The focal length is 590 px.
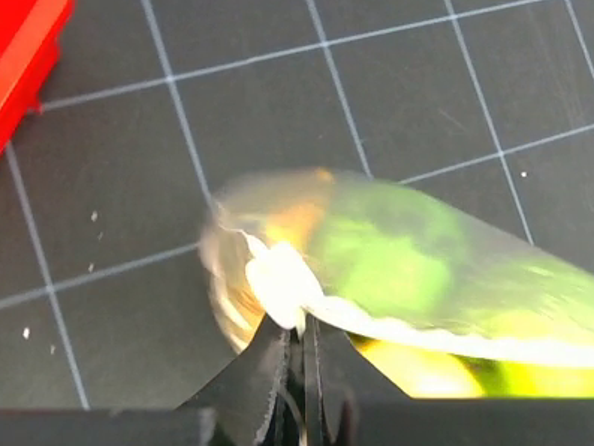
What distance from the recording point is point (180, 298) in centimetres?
36.2

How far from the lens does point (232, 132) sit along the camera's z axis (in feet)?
1.27

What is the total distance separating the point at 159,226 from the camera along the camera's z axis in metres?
0.37

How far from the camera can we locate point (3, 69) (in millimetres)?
286

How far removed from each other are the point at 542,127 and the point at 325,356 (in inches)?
15.48

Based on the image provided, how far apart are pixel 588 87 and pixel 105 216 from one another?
1.215 feet

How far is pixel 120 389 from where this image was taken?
1.136 feet

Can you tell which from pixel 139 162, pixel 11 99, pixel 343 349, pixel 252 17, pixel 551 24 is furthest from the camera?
pixel 551 24

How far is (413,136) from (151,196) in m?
0.18

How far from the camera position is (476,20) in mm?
440

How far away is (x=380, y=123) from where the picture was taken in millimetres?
410

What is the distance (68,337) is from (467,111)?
308 mm

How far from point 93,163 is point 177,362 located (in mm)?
132

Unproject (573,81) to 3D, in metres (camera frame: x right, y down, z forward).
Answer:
(0.215, -0.110, 0.450)

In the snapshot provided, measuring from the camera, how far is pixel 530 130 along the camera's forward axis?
43.5cm

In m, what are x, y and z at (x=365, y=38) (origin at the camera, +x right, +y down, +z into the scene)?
(0.049, -0.130, 0.418)

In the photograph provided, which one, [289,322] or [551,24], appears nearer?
[289,322]

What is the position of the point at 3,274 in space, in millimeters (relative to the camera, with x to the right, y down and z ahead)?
(-170, 30, 343)

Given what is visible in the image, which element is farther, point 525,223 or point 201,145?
point 525,223

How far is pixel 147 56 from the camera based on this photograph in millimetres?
382

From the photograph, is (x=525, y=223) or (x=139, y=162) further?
(x=525, y=223)

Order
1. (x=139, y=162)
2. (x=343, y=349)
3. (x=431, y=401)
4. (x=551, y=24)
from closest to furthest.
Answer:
(x=431, y=401) → (x=343, y=349) → (x=139, y=162) → (x=551, y=24)

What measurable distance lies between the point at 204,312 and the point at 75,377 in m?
0.08
